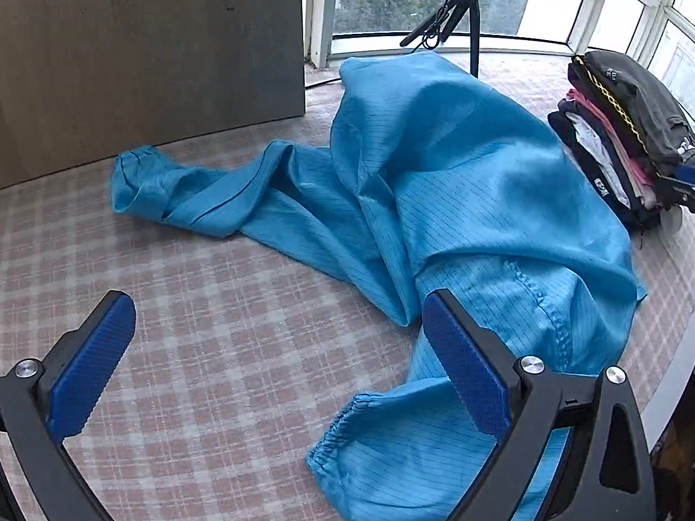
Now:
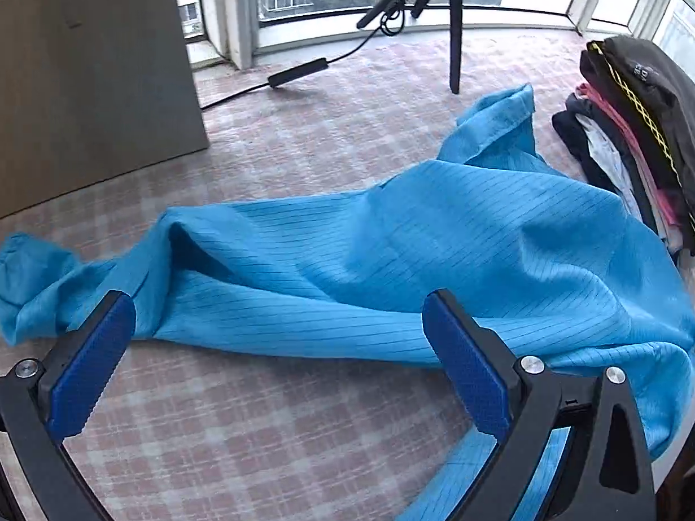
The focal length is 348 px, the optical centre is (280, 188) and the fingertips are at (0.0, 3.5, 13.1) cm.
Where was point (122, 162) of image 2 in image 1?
[242, 118]
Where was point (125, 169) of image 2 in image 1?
[243, 123]
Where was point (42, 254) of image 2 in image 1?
[168, 163]
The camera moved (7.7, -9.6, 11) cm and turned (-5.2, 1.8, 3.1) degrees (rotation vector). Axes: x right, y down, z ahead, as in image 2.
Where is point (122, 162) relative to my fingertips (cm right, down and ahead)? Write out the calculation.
Same point in image 1: (242, 118)
Lens distortion: too large to triangulate
Estimated depth ≈ 27.7 cm
Right of the camera ≈ -13.6 cm
Down from the camera ≈ -2.3 cm
From the fingertips = (right, down, depth) - fingertips = (-13.6, -2.3, 27.7) - (0.0, 3.5, 13.1) = (-13.6, -5.8, 14.6) cm
If I closed now, would that point be between the fingertips? no
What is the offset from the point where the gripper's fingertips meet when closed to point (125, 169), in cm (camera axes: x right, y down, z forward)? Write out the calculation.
Same point in image 1: (243, 123)
Lens distortion: too large to triangulate
Estimated depth ≈ 28.4 cm
Right of the camera ≈ -13.6 cm
Down from the camera ≈ -1.7 cm
From the fingertips = (right, down, depth) - fingertips = (-13.6, -1.7, 28.4) - (0.0, 3.5, 13.1) = (-13.6, -5.2, 15.3) cm
If I closed now, would that point be between the fingertips? no
